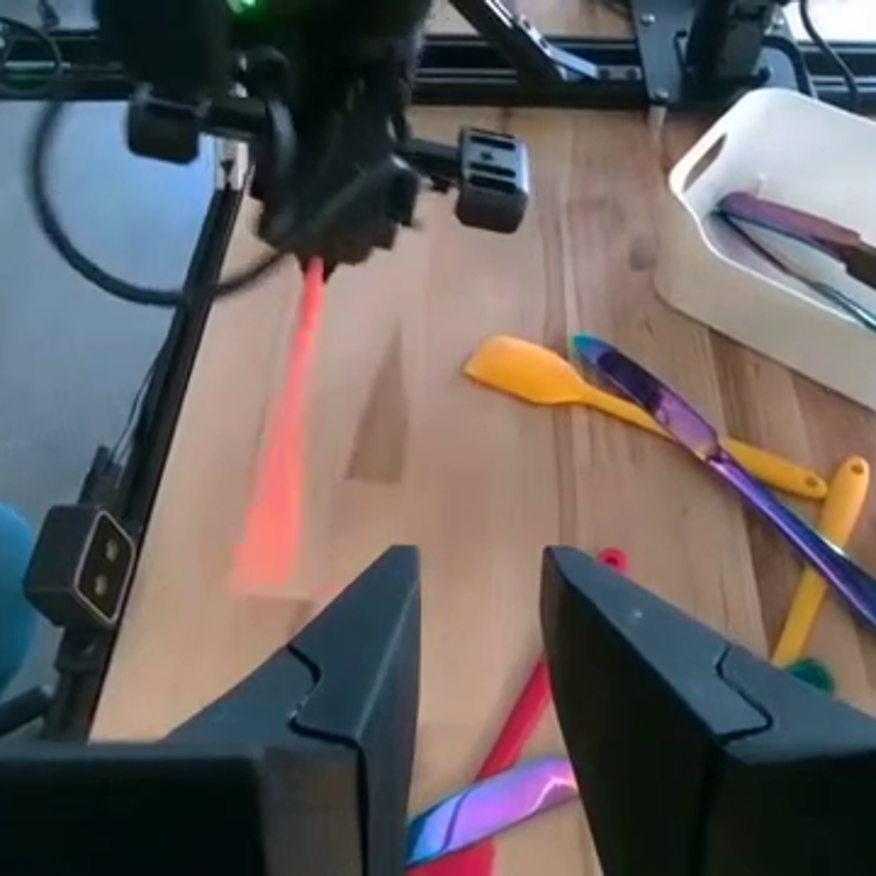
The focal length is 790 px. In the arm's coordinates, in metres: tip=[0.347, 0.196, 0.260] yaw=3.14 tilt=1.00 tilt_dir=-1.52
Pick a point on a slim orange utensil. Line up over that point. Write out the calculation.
Slim orange utensil: at (281, 439)
Going straight down, the gripper lands at: (493, 871)
Error right in the image ≈ -0.108 m
Error up in the image ≈ 0.219 m
Image right, in the arm's axes = (cos(yaw), sin(yaw)) = (cos(3.14), sin(3.14)) = (-1.000, 0.002)
Image up, in the arm's axes = (-sin(yaw), cos(yaw)) = (-0.002, -1.000)
Move = error right × image right + error up × image up = -0.108 × (-1.000, 0.002) + 0.219 × (-0.002, -1.000) = (0.108, -0.219) m
Target = tip + move = (0.347, 0.196) + (0.108, -0.219) = (0.455, -0.023) m
Length of the move = √(0.108² + (-0.219)²) = 0.244 m
Lined up before moving (within 0.02 m)? 0.244 ≥ 0.02, so no
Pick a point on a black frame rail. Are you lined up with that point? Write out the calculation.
Black frame rail: at (171, 366)
Going straight down, the gripper lands at: (493, 871)
Error right in the image ≈ -0.181 m
Error up in the image ≈ 0.275 m
Image right, in the arm's axes = (cos(yaw), sin(yaw)) = (cos(3.14), sin(3.14)) = (-1.000, 0.002)
Image up, in the arm's axes = (-sin(yaw), cos(yaw)) = (-0.002, -1.000)
Move = error right × image right + error up × image up = -0.181 × (-1.000, 0.002) + 0.275 × (-0.002, -1.000) = (0.180, -0.275) m
Target = tip + move = (0.347, 0.196) + (0.180, -0.275) = (0.527, -0.079) m
Length of the move = √(0.180² + (-0.275)²) = 0.329 m
Lined up (within 0.02 m)? 0.329 ≥ 0.02, so no
